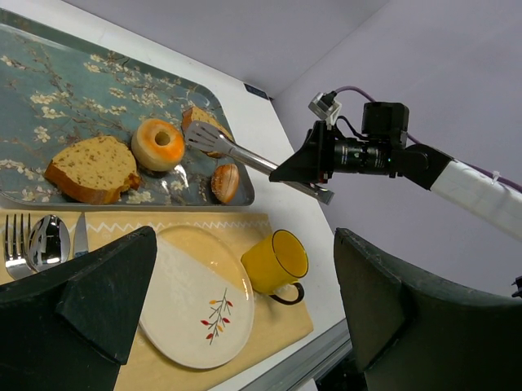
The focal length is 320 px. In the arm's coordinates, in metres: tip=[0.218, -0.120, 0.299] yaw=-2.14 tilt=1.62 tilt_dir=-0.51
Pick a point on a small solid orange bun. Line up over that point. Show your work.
Small solid orange bun: pixel (158, 144)
Going straight down, the gripper lands at: (39, 362)
Error right in the picture ≈ 0.026 m
Error up in the picture ≈ 0.332 m
Picture right, in the arm's axes = (cos(yaw), sin(yaw)) = (cos(-2.14), sin(-2.14)) = (-0.539, -0.842)
Picture up, in the arm's axes = (-sin(yaw), cos(yaw)) = (0.842, -0.539)
Move = error right × picture right + error up × picture up = 0.026 × (-0.539, -0.842) + 0.332 × (0.842, -0.539) = (0.266, -0.201) m
New position = tip + move = (0.218, -0.120) + (0.266, -0.201) = (0.484, -0.321) m
Length of the move = √(0.266² + (-0.201)²) = 0.333 m
Lined up already (within 0.02 m)? 0.333 ≥ 0.02, so no
